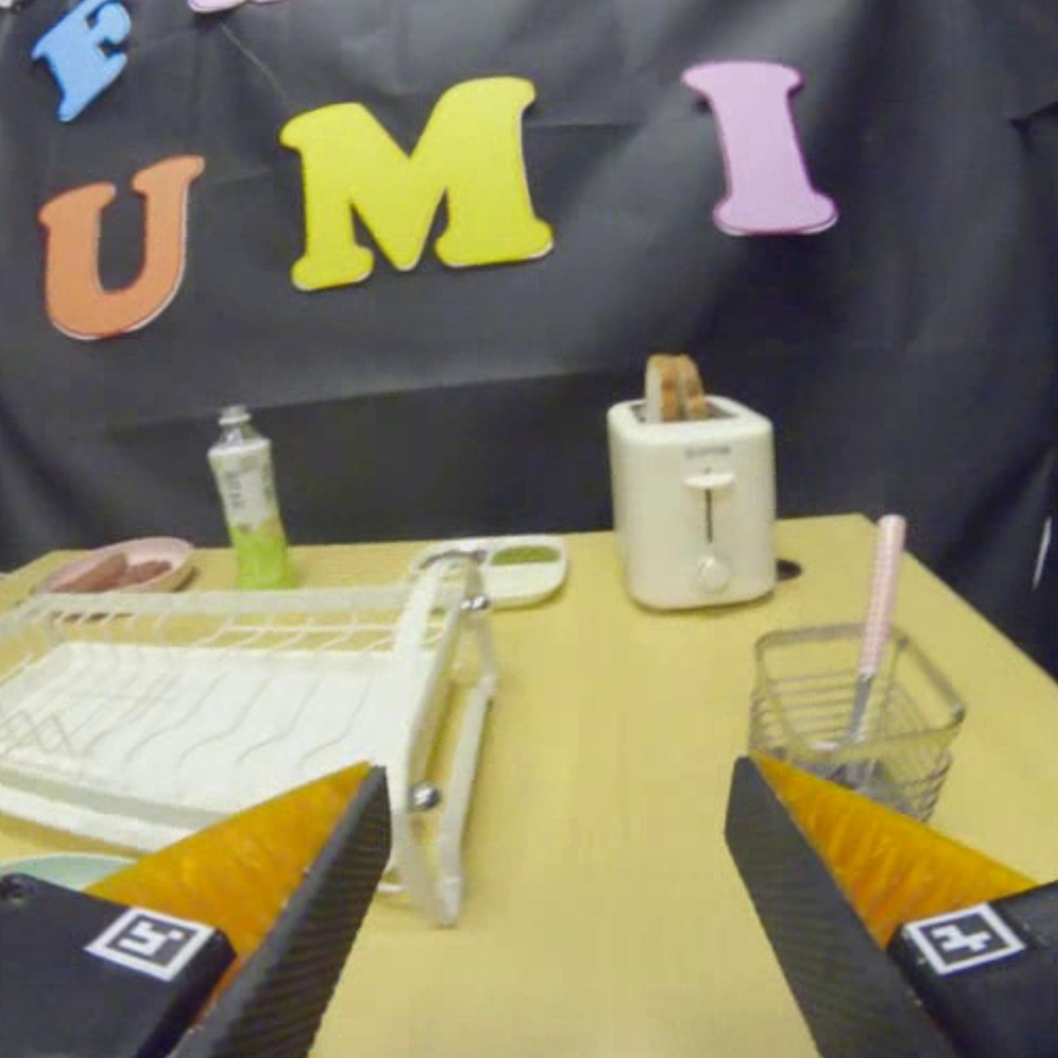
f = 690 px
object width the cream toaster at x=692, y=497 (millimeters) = 133
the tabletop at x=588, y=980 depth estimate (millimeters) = 202
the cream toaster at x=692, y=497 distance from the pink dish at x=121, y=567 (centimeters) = 68.9
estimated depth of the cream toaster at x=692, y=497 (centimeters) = 54.3
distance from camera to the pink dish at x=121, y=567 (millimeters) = 724
